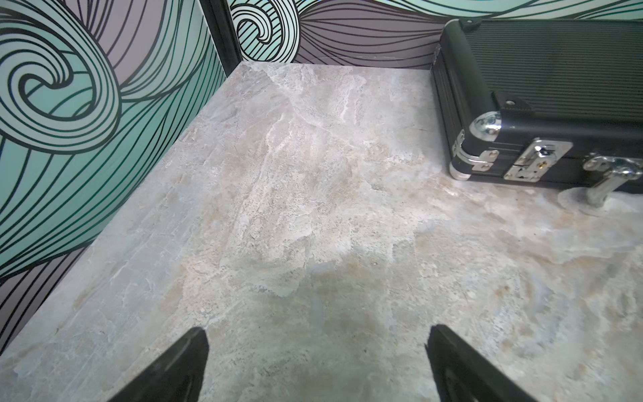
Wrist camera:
Query: how far is the black briefcase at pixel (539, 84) off the gripper line vertically in the hand cam
Report lengths in millimetres. No need to be exact.
Result: I'd say 88 mm up.
Query: How far sideways must you move the gripper to be aligned with the black briefcase? Report lengths in millimetres. No need to be exact.
Result: That's 190 mm right.
Query: Still short of the black briefcase after the jaws advance 300 mm straight ahead?
Result: No
